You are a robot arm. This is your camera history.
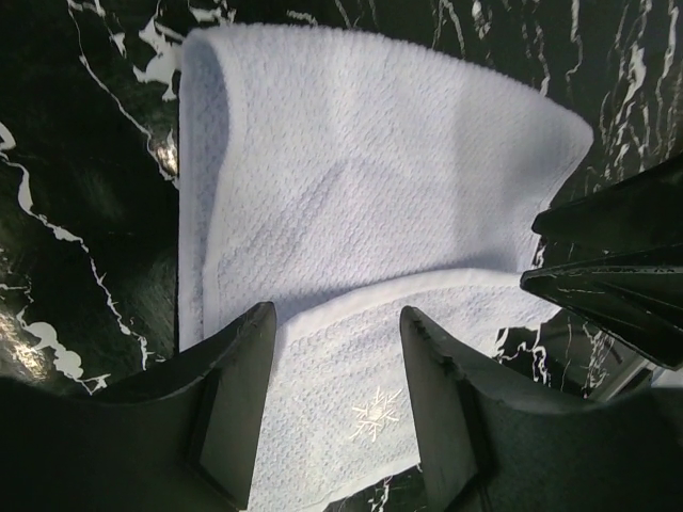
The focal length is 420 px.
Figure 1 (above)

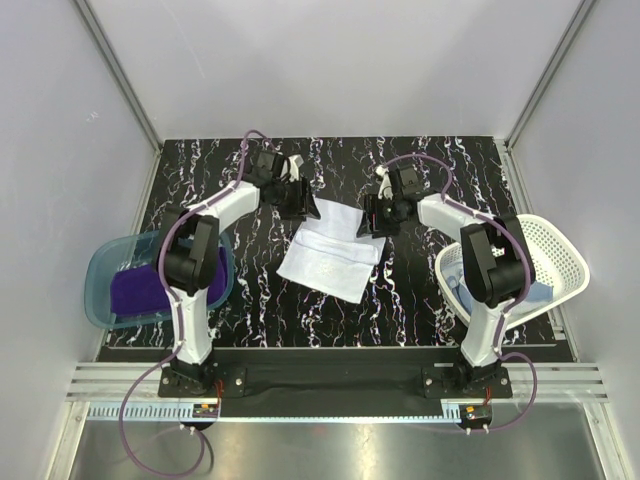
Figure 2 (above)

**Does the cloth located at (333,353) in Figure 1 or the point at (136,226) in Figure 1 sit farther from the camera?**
the cloth located at (333,353) in Figure 1

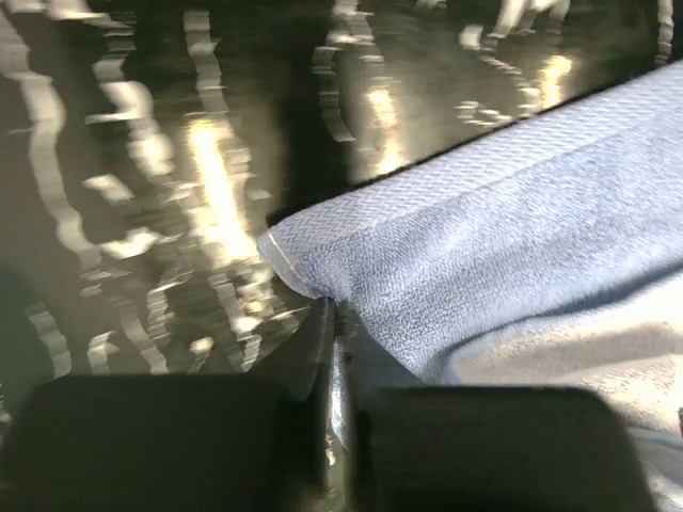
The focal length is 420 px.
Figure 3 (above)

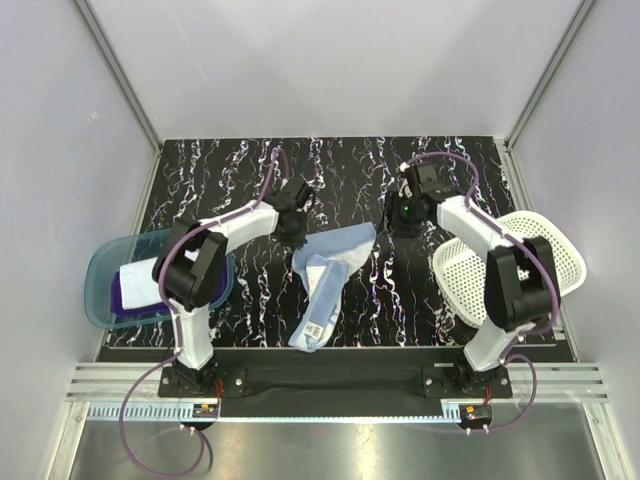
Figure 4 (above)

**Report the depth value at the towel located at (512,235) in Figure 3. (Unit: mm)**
151 mm

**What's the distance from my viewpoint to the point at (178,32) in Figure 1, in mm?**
149 mm

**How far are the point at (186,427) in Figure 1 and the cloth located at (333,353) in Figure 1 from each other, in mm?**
155 mm

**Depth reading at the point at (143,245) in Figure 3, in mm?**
145 mm

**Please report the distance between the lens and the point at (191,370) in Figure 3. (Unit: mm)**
170 mm

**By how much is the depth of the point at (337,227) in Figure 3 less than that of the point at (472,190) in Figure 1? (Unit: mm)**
112 mm

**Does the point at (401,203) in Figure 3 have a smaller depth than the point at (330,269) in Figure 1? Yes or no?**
yes

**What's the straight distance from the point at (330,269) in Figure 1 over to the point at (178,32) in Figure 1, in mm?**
120 mm

